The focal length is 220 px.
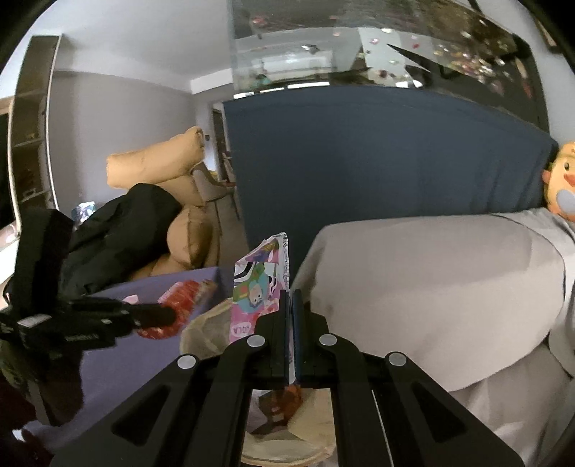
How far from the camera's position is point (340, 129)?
14.05 inches

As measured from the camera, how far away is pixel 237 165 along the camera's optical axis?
404 millimetres

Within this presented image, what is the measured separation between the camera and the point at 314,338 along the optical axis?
8.3cm

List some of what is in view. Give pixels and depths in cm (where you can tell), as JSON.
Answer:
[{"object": "pink cartoon-printed wrapper", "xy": [259, 283], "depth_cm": 14.5}, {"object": "grey covered sofa", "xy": [431, 280], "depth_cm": 19.8}, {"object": "red wrapper", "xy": [183, 298]}]

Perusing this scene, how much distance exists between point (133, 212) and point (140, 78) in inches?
120.72

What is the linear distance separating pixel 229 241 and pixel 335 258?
2.156m

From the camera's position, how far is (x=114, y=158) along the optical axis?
93.2 cm

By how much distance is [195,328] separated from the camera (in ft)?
1.105

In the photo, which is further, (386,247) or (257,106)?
(257,106)

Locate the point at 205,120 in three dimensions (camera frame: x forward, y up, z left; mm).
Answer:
(3990, 2577, 1764)

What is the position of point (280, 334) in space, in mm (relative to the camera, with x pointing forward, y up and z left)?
(86, -38, 3)

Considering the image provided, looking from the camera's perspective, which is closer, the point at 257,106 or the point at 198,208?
the point at 257,106

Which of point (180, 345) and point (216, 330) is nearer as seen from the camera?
point (180, 345)

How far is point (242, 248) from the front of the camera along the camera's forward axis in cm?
211.4

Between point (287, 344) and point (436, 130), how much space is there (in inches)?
18.30

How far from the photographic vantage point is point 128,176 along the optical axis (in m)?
0.967

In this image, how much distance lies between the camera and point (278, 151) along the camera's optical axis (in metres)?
0.385

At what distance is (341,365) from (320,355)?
0.012 m
